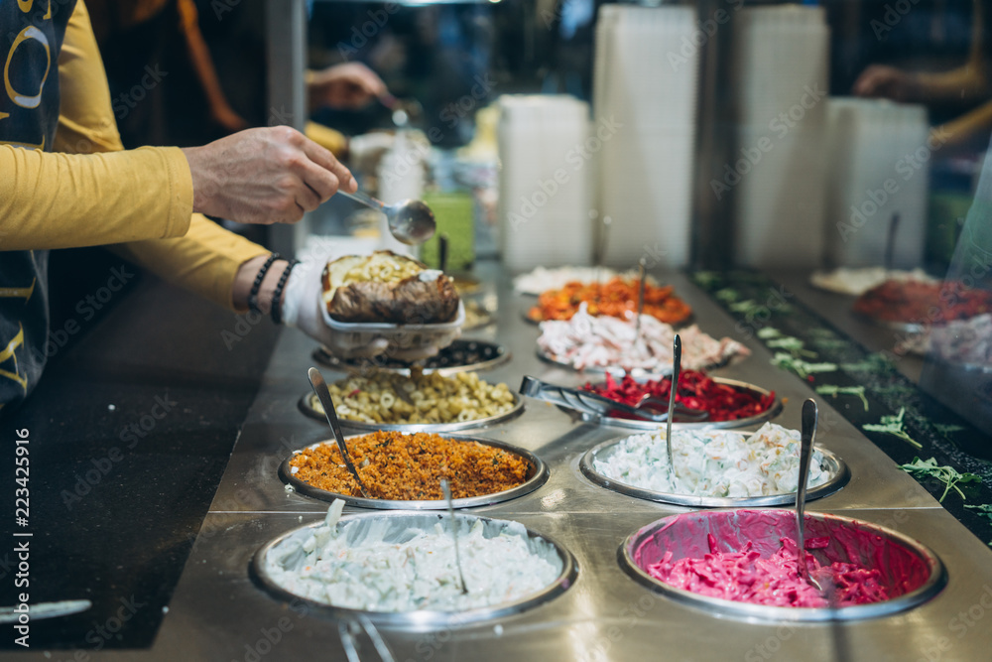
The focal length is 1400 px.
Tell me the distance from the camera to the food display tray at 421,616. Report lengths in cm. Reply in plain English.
I'd estimate 92.7 cm.
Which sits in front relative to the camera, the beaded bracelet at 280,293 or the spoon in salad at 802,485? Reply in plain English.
The spoon in salad is the nearer one.
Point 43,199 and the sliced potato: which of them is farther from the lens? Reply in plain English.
The sliced potato is the more distant one.
